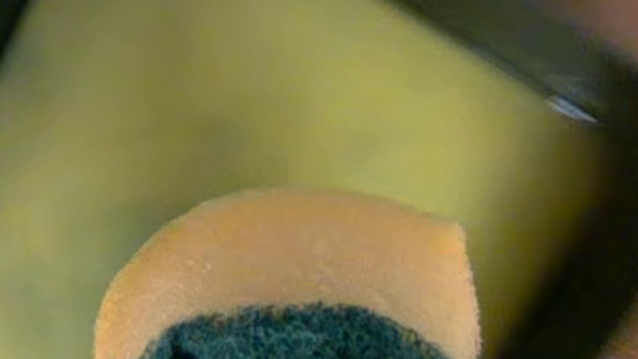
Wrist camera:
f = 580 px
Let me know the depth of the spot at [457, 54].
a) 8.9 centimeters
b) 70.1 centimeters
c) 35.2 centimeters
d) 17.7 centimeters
d
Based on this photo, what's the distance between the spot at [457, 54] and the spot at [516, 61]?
1.7 centimeters
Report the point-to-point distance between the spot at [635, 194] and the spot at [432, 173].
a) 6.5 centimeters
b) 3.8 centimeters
a
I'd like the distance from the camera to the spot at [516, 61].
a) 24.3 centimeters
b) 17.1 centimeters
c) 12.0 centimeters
b
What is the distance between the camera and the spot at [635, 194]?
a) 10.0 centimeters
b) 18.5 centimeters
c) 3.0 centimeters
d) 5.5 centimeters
b
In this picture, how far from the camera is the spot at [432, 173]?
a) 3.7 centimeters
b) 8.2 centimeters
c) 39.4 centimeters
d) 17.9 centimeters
d
